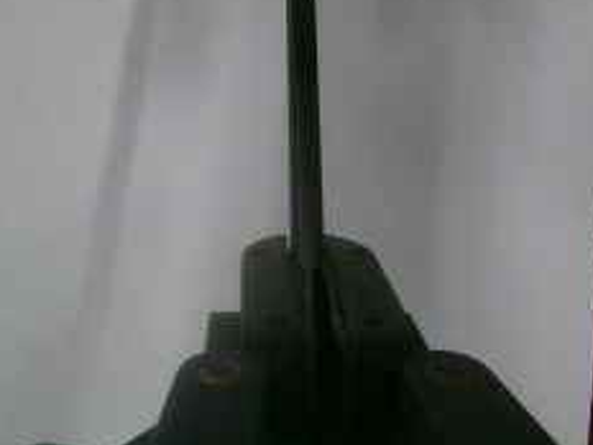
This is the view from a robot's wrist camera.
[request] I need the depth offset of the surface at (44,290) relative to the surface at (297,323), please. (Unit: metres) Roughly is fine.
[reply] From the viewpoint, the surface at (44,290) is farther than the surface at (297,323) by approximately 0.06 m.
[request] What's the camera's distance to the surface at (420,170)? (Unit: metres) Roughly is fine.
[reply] The image puts the surface at (420,170) at a depth of 0.18 m.
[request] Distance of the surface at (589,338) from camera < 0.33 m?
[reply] yep
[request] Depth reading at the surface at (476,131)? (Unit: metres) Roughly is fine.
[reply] The camera sees the surface at (476,131) at a depth of 0.18 m.
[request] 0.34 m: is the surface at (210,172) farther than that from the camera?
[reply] nope
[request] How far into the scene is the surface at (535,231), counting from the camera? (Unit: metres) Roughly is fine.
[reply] The depth at the surface at (535,231) is 0.18 m.
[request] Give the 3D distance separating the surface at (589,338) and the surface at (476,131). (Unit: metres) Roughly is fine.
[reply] In the real scene, the surface at (589,338) and the surface at (476,131) are separated by 0.07 m, point to point.
